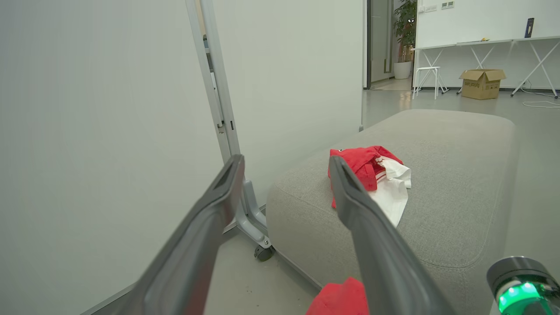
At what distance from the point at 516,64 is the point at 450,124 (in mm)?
3057

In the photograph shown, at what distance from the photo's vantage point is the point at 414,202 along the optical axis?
464 millimetres

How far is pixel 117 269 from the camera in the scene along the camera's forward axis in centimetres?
64.1

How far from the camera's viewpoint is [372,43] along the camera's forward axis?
13.594 feet

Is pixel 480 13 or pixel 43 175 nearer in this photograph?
pixel 43 175

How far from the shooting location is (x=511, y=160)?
63.7 centimetres

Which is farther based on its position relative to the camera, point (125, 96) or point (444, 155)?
point (444, 155)

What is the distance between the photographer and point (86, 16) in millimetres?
490

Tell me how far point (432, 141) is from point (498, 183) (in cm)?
26.1

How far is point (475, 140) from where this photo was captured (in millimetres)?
720

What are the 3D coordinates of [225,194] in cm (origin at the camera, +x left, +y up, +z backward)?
(2.0, -1.6, -8.1)

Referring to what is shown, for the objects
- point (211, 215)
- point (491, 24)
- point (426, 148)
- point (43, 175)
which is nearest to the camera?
point (211, 215)

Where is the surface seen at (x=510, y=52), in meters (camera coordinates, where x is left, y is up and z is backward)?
(-2.979, 1.268, -2.602)

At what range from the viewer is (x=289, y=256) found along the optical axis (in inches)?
25.56

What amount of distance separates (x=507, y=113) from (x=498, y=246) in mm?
2681

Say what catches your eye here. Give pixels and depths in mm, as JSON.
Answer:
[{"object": "large white panel", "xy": [303, 76], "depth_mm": 1021}, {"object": "grey seat", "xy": [455, 175], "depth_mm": 536}]

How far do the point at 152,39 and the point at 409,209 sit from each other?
78.5 centimetres

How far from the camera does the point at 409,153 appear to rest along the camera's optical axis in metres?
0.67
